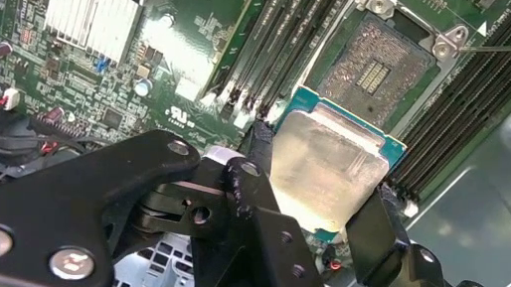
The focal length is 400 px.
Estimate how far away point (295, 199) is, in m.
0.149
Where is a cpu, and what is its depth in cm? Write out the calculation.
Location: (325, 169)
Edges: (273, 137), (368, 195)
Span in the image = √((368 - 273)² + (195 - 137)²) = 111 px
Physical span ≈ 4.2 cm
Distance = focal length · physical span / span in the image = 400 · 4.2 / 111 = 15.1 cm
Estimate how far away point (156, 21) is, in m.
0.228
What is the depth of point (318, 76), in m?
0.242
